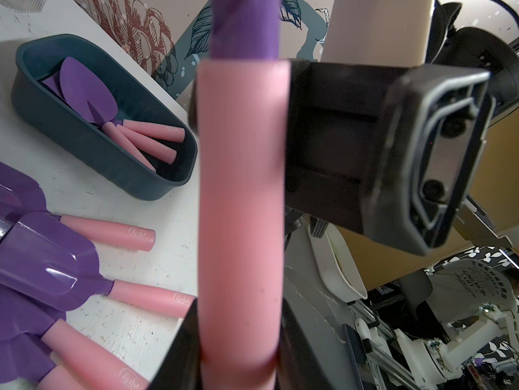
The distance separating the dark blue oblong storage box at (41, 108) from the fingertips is 0.307 m.
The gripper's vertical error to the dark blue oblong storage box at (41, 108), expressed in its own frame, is 0.025 m up.
